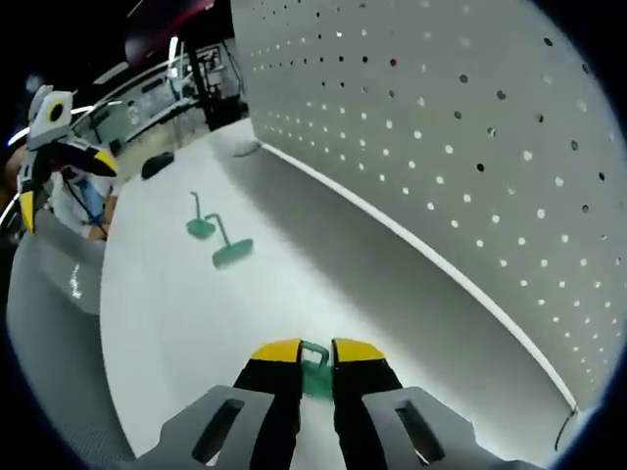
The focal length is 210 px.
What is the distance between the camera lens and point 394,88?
0.111 metres

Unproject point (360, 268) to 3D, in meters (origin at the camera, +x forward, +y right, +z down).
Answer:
(0.176, 0.037, 0.023)

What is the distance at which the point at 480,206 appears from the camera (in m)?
0.109

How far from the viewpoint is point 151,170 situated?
351 mm

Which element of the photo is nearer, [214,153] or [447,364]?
[447,364]

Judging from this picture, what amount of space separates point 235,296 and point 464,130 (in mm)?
212

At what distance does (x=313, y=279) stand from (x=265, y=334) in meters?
0.060

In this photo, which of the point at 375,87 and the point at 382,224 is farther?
the point at 382,224

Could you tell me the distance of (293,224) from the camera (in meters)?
0.214

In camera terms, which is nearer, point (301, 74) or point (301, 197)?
point (301, 74)

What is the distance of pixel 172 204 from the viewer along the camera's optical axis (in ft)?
0.872

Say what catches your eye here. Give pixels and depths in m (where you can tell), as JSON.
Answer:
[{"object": "pegboard", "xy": [471, 147], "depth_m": 0.093}, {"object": "green hook", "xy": [313, 367]}, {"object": "white counter", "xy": [157, 295], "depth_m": 0.165}]

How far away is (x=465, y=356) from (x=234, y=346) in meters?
0.182

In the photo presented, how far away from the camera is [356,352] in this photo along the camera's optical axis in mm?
86

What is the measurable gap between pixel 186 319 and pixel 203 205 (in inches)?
6.46

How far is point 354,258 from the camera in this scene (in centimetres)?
18.3

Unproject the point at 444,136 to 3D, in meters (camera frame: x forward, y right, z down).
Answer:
(0.105, 0.084, -0.070)

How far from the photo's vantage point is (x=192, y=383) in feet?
0.371
